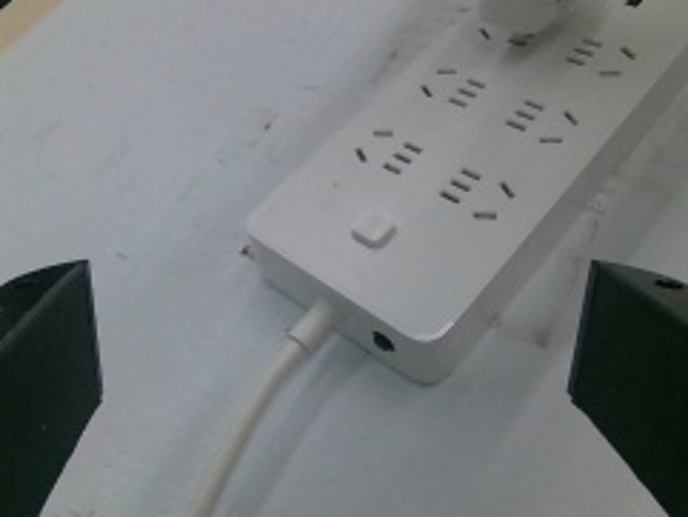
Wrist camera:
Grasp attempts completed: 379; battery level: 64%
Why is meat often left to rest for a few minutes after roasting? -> Resting helps the meat hold on to its juices when it is cut.
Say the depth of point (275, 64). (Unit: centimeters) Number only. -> 33.4
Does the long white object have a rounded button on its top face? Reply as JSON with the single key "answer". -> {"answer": "yes"}
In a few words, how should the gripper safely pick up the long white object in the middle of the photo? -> By its sides, without pulling the cable
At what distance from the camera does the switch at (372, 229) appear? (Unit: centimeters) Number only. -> 21.8
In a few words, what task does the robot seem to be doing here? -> Reaching toward a power strip
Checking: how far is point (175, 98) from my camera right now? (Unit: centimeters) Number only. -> 32.9
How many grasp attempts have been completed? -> 379 grasp attempts have been completed.
